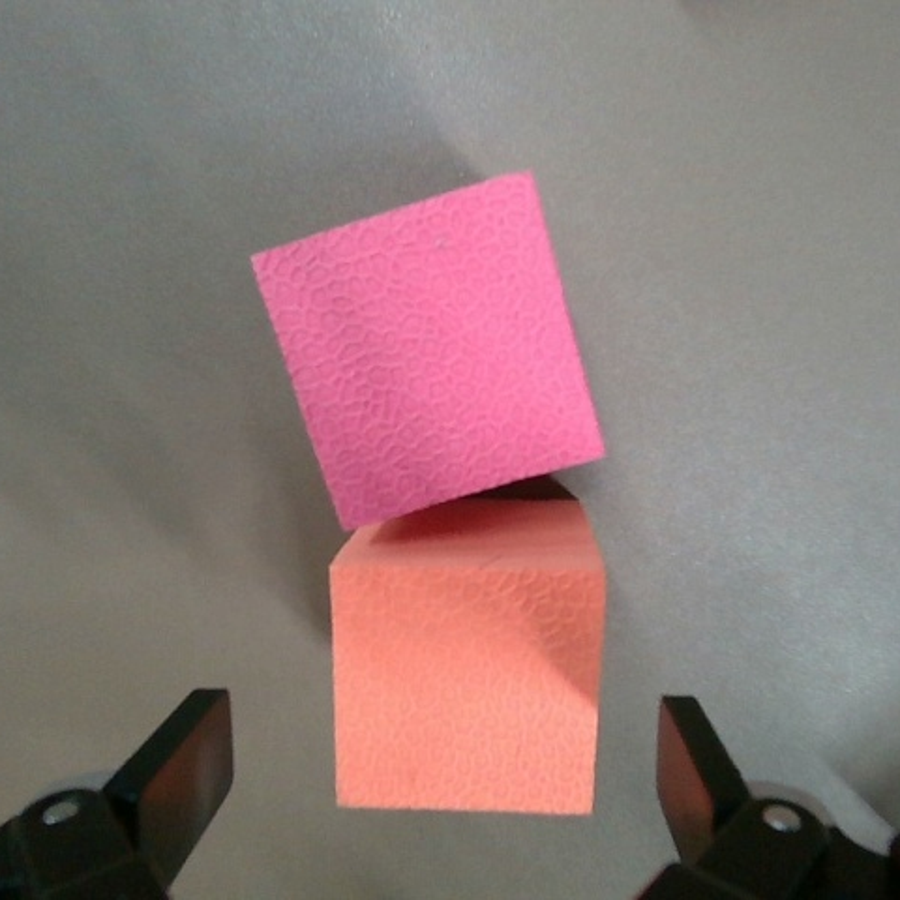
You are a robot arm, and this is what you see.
State the up/down offset of the orange foam cube at (467, 677) from the gripper's pointing line in the tool frame. Answer: 1.5 cm up.
Where does the orange foam cube at (467, 677) sit laterally compared with the fingertips? Answer: 0.5 cm right.
